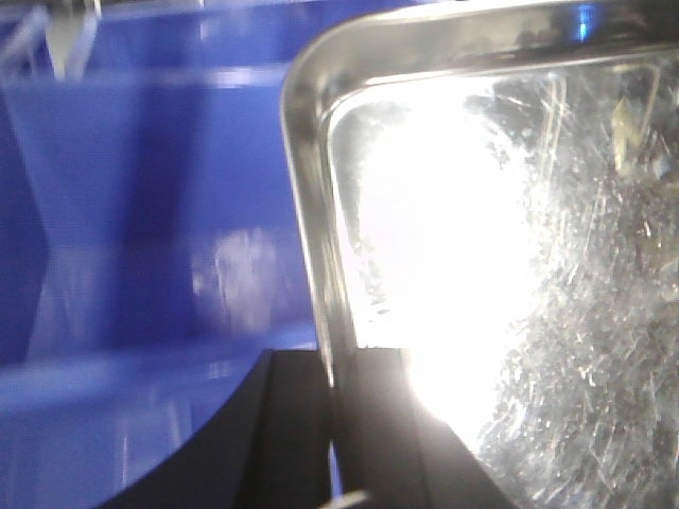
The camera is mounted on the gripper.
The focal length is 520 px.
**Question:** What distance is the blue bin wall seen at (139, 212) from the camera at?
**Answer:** approx. 47 centimeters

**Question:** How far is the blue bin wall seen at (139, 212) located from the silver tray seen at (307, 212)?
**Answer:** approx. 36 centimeters

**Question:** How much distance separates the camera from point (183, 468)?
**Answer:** approx. 7 centimeters

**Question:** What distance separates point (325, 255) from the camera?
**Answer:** approx. 15 centimeters

